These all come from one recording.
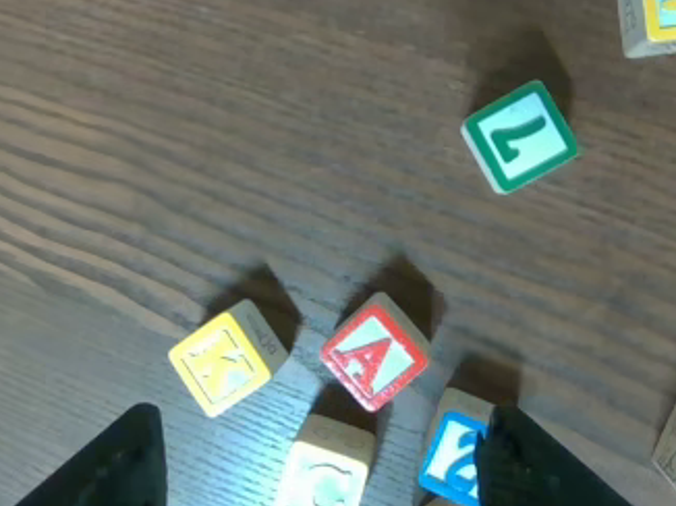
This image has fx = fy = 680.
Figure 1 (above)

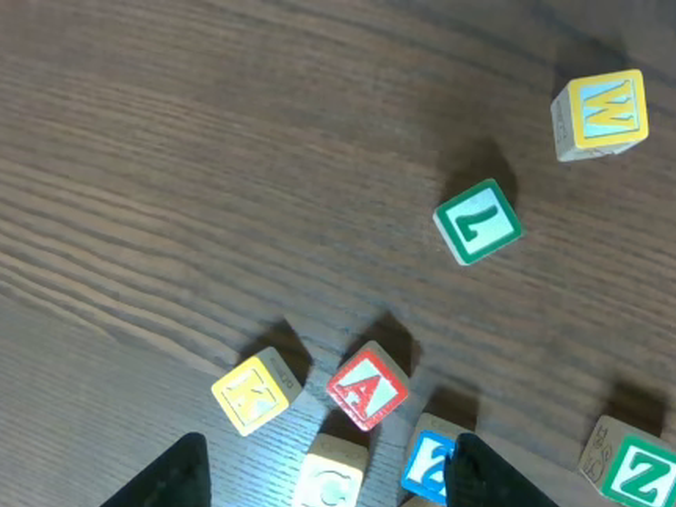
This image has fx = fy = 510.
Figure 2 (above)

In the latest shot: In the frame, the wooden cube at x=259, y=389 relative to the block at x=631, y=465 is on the left.
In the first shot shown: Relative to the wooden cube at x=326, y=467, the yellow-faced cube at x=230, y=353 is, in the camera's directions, 3.5 centimetres to the left, 4.0 centimetres up and 0.5 centimetres forward.
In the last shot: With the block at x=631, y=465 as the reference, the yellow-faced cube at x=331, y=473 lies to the left in the picture.
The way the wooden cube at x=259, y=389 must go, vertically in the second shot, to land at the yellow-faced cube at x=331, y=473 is down.
